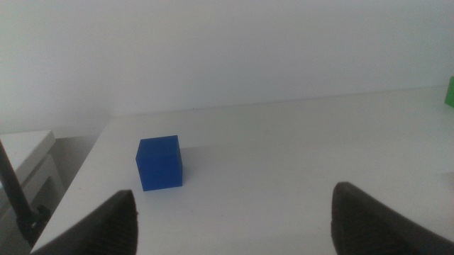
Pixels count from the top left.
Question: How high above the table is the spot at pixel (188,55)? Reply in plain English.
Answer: Relative to the table, the height of the spot at pixel (188,55) is 4.4 in.

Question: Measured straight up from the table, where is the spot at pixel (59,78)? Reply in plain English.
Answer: The spot at pixel (59,78) is 3.6 in above the table.

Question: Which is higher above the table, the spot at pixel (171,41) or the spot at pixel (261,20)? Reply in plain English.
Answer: Of the spot at pixel (171,41) and the spot at pixel (261,20), the spot at pixel (261,20) is higher.

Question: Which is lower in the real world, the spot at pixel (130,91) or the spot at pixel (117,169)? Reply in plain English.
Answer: The one that's lower is the spot at pixel (117,169).

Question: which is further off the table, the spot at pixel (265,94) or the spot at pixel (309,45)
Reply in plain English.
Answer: The one that's higher is the spot at pixel (309,45).

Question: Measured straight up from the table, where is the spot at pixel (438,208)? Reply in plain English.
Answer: Measured up from the table, the spot at pixel (438,208) is at 0.0 in.

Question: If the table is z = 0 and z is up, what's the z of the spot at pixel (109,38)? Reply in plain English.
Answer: Relative to the table, the height of the spot at pixel (109,38) is 6.2 in.

